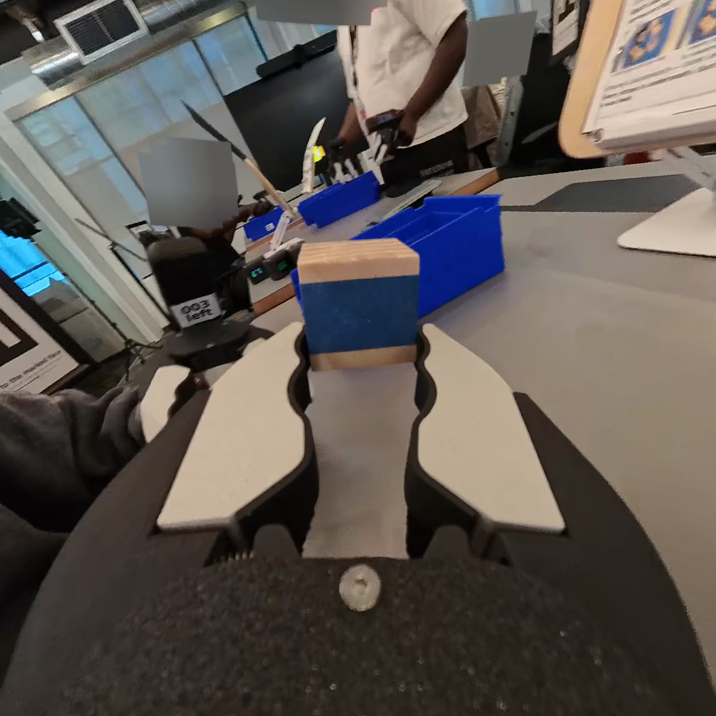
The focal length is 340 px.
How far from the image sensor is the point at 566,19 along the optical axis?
0.927m

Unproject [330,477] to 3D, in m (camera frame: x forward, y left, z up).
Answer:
(0.309, 0.023, -0.108)

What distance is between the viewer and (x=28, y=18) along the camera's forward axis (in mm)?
3001

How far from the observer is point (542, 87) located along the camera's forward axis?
1408 millimetres

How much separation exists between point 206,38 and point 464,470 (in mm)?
5629

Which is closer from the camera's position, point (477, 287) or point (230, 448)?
point (230, 448)

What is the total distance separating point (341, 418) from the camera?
37.0 centimetres

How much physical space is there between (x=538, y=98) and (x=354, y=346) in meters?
1.910

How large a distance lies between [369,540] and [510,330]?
25.5cm

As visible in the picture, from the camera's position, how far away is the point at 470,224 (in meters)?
0.422

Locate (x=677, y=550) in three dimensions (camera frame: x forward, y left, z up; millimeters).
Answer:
(166, -160, -96)

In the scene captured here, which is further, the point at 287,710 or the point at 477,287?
the point at 477,287

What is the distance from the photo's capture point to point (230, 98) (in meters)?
3.270

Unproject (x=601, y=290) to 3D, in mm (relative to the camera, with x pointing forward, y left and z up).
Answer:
(350, -259, 71)

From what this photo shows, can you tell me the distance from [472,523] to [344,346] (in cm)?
6.9

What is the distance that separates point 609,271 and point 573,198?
297 mm

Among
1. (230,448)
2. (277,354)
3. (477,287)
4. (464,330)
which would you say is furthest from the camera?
(477,287)

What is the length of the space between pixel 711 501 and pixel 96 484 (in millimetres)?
535

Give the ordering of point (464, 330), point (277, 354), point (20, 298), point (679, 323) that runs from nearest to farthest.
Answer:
1. point (277, 354)
2. point (679, 323)
3. point (464, 330)
4. point (20, 298)

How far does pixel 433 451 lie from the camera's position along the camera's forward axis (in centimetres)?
7.5

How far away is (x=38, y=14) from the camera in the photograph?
308.3 centimetres

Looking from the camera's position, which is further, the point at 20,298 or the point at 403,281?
the point at 20,298

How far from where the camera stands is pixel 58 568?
0.057 metres
